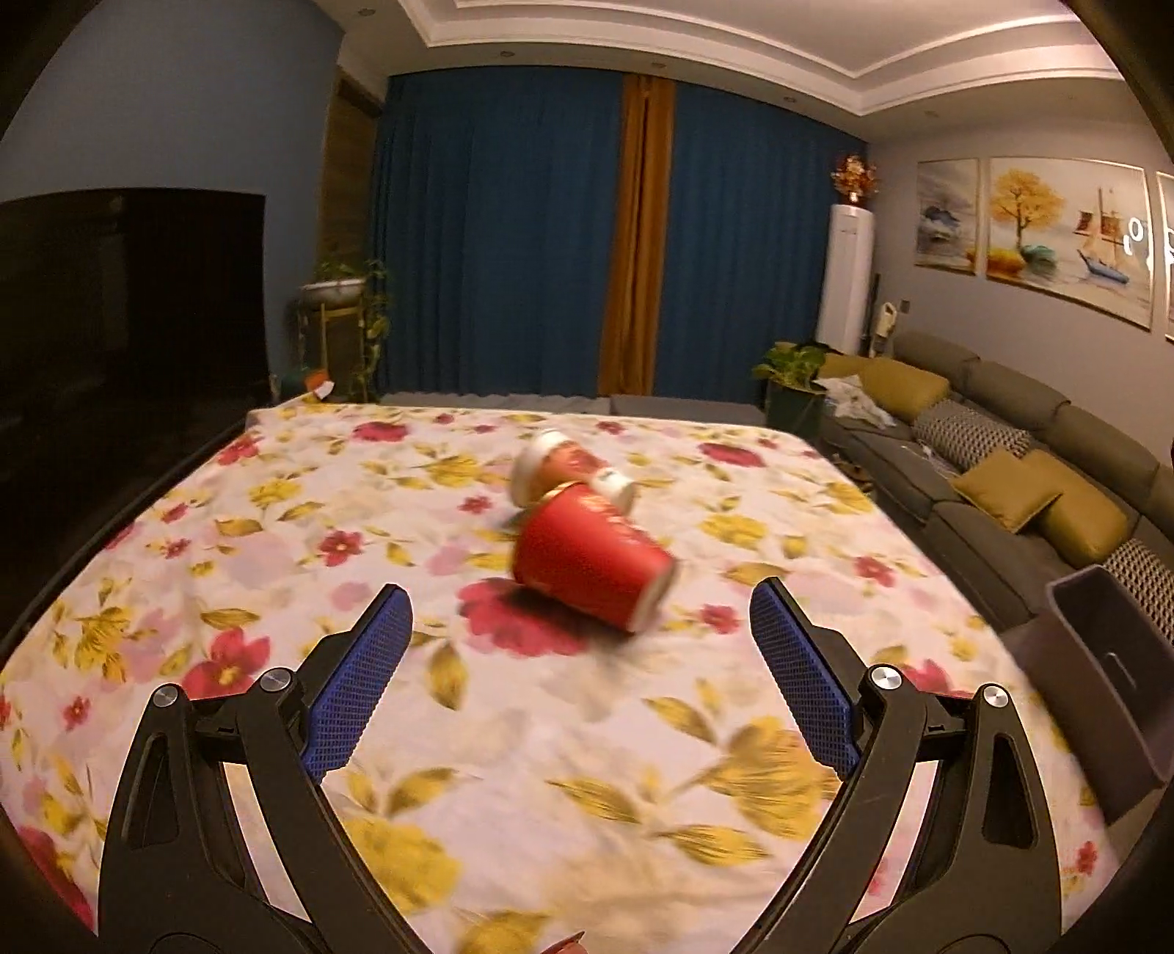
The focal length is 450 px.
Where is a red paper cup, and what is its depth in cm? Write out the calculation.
Pixel: (577, 551)
Edge pixels: (569, 605), (620, 514)
Apparent size = √((620 - 569)² + (605 - 514)²) = 104 px
Physical size ≈ 6.1 cm
Distance = focal length · physical size / apparent size = 450 · 6.1 / 104 = 26.4 cm
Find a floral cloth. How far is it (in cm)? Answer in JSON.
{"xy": [544, 780], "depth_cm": 16.1}
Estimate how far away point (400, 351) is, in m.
2.836
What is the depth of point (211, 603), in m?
0.216
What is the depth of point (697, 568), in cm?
31.4
